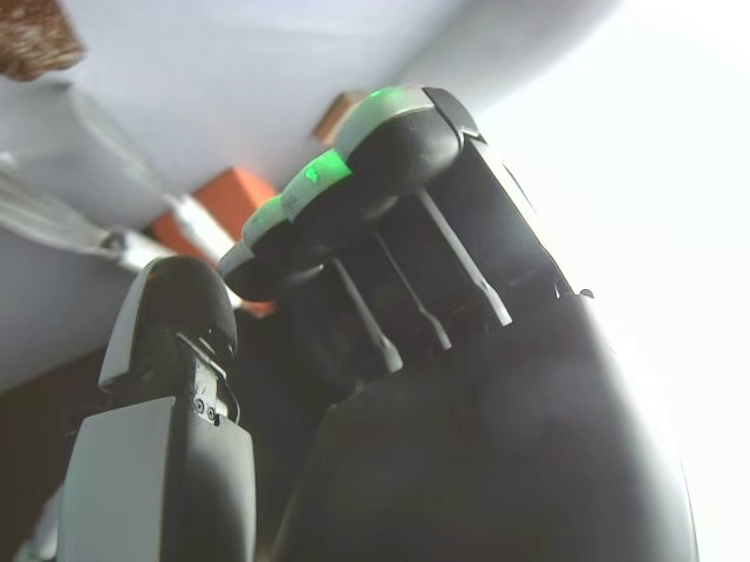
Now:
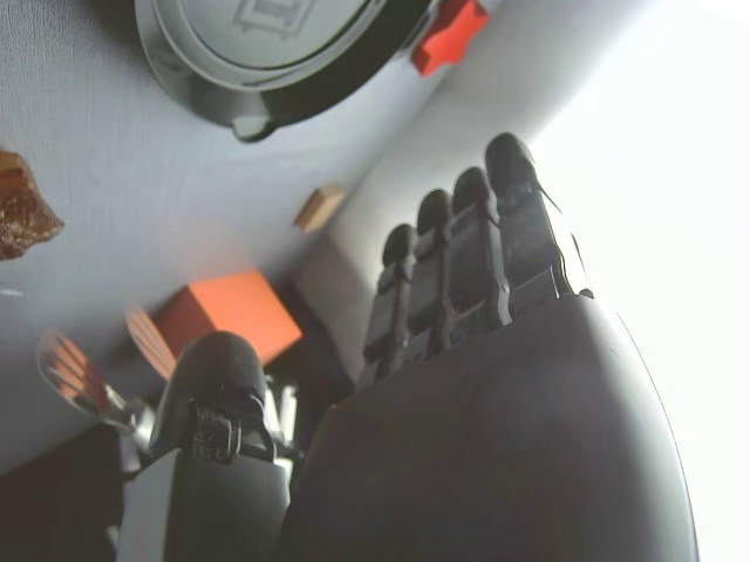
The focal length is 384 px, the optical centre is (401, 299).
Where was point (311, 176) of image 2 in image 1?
[339, 74]
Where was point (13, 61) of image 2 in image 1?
out of view
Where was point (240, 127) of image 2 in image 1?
out of view
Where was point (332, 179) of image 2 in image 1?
[358, 84]
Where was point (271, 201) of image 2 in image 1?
[294, 99]
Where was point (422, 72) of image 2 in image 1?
out of view
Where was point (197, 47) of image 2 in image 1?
out of view
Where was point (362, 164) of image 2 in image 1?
[391, 70]
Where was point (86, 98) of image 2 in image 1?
out of view
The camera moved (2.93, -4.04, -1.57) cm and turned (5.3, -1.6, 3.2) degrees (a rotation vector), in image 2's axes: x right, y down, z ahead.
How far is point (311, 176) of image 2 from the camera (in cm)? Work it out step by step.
In image 1: (339, 74)
Lens distortion: small
Without the rotation = (339, 74) rotated by (-5.3, 1.6, -3.2) degrees = (342, 123)
Parallax in y = 123 - 176 = -53 px
Pixels from centre = 123 - 299 = -176 px
Depth = (focal length × move down - pixels from centre × move ahead) / parallax = (384 × (-4.04) - (-176) × (-1.57)) / (-53) = (-1551.36 - 276.32) / (-53) = -1827.68 / (-53) = 34.5 cm
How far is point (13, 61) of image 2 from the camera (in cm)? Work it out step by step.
In image 1: out of view, so can't triangulate
Depth ≈ 13.2 cm
